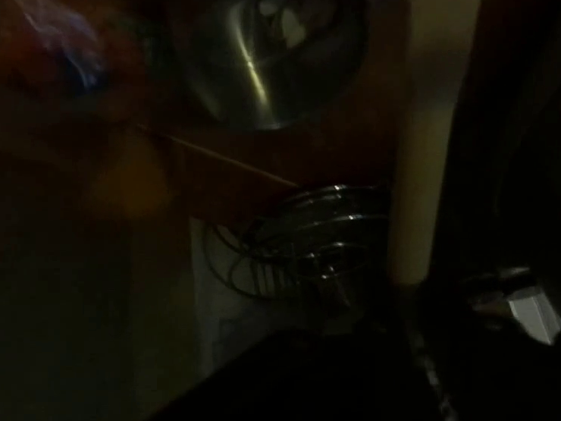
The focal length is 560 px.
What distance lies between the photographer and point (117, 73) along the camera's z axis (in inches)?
10.99

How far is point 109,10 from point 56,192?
9.8 cm

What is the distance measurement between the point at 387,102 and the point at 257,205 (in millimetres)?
155

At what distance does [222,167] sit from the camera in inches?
15.86

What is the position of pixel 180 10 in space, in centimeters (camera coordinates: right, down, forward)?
(-4.1, -8.2, 23.4)

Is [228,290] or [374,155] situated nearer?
[374,155]

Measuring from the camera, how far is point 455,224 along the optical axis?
0.469 metres

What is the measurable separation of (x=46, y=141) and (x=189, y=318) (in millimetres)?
125

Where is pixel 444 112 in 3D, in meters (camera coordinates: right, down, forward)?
(0.039, -0.023, 0.131)

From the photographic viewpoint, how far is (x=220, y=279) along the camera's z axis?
50.4 centimetres

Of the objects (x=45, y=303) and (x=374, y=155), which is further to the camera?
(x=374, y=155)

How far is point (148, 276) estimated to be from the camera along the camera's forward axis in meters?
0.321

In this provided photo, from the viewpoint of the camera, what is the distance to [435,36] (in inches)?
4.76

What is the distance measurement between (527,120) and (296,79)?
0.470ft

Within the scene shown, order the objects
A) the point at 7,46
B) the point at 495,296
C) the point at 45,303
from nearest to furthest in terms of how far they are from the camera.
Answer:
the point at 7,46, the point at 45,303, the point at 495,296

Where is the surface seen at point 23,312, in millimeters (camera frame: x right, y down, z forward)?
(-118, 47, 261)

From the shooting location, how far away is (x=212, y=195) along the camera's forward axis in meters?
0.438

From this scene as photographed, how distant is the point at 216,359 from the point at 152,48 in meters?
0.289

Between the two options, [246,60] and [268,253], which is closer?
[246,60]

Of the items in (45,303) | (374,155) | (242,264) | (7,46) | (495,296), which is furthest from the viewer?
(242,264)

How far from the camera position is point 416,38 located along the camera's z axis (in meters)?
0.122

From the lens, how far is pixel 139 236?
32.8 centimetres

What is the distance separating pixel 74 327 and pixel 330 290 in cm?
29.1
